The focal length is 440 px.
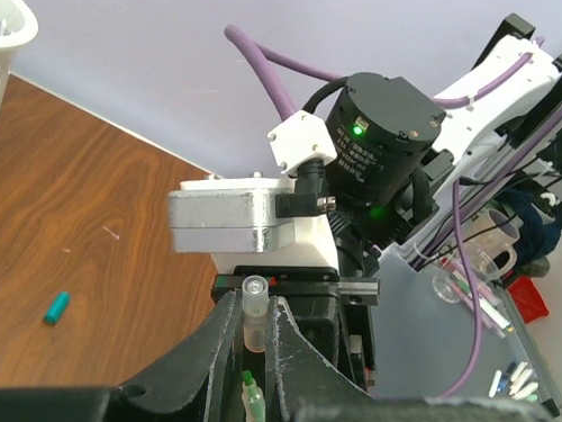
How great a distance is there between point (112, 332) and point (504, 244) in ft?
2.573

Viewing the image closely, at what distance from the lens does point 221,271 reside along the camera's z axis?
0.210 m

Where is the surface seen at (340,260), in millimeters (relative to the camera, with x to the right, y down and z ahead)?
(32, 27, 239)

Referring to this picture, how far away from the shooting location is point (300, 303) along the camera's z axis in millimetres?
187

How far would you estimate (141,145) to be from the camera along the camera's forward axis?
2.261 ft

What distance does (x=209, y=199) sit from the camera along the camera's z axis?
0.513ft

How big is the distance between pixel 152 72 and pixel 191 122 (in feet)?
0.320

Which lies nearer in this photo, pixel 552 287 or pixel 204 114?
pixel 204 114

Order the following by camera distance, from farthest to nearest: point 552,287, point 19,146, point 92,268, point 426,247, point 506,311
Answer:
point 552,287 > point 506,311 > point 426,247 > point 19,146 > point 92,268

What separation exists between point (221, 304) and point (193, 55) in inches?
24.66

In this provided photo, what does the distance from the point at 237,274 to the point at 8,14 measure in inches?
17.91

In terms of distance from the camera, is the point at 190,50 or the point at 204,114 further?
the point at 204,114

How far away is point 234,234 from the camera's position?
155 millimetres

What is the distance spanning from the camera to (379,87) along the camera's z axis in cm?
23.6

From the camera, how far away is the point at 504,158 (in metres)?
0.725

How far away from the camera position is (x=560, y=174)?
0.749 metres

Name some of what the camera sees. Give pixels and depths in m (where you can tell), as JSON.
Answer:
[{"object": "teal cap", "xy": [54, 308], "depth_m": 0.406}, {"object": "small clear-grey pen cap", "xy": [254, 311]}]

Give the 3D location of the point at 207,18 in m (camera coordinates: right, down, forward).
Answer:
(-0.108, -0.280, 0.650)
